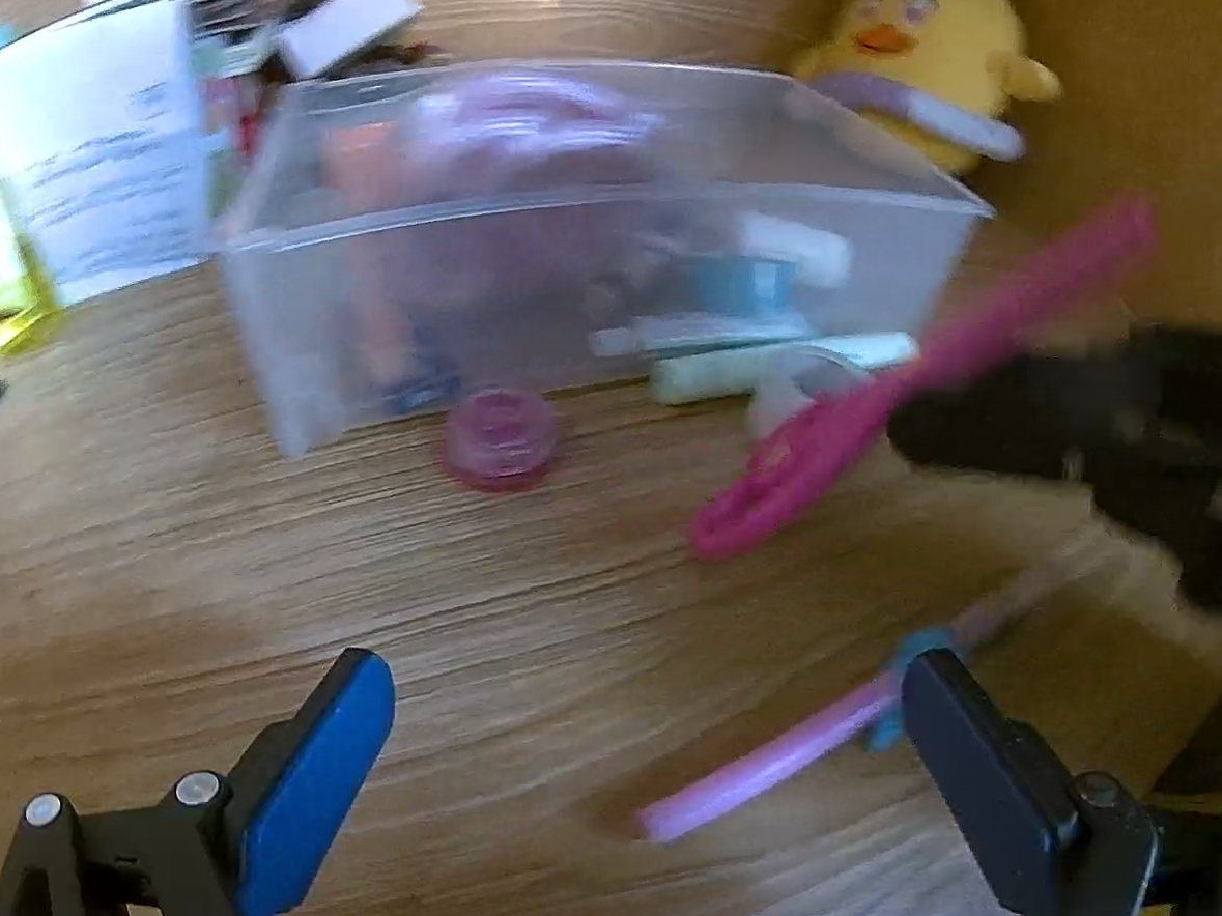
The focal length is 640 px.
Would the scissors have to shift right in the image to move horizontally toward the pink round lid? No.
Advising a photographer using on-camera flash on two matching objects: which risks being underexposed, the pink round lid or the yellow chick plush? The yellow chick plush.
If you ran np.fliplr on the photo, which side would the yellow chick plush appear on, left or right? Left.
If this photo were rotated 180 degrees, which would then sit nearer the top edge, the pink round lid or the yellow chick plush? The pink round lid.
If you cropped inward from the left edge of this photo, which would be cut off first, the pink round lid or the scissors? The pink round lid.
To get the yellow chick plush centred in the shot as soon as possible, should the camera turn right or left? Right.
